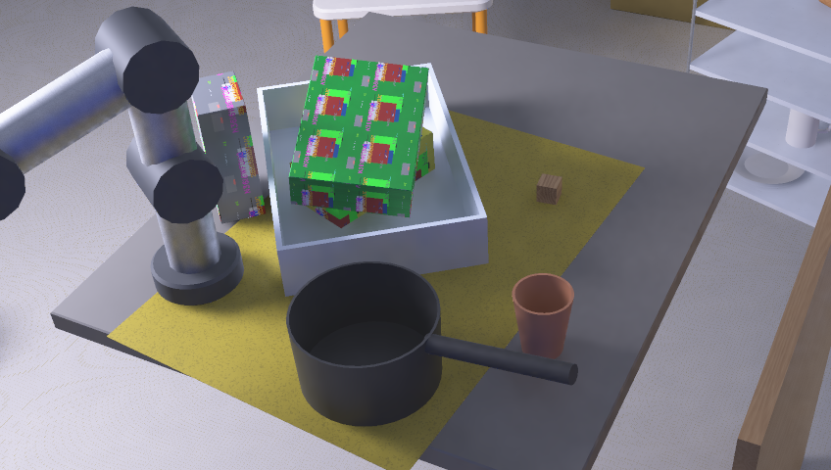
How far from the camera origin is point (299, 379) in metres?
1.258

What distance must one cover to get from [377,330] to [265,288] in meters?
0.171

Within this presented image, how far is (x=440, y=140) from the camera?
5.375 ft

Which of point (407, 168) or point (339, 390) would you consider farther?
point (407, 168)

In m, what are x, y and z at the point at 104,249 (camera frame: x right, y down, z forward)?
(-0.773, 0.035, 2.784)

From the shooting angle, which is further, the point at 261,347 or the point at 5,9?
the point at 5,9

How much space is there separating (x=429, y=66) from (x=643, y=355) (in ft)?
1.907

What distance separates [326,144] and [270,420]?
1039 mm

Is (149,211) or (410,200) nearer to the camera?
(410,200)

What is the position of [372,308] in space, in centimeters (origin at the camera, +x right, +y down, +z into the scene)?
(-5.1, 8.8, 133.9)

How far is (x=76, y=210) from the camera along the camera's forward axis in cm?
291.7

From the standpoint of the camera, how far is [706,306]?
2.492 meters

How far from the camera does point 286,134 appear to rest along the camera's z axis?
5.498 ft

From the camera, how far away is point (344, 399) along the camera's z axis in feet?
3.949

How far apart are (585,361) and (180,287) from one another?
0.499m

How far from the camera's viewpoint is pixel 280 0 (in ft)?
12.292

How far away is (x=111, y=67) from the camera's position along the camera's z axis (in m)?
1.198
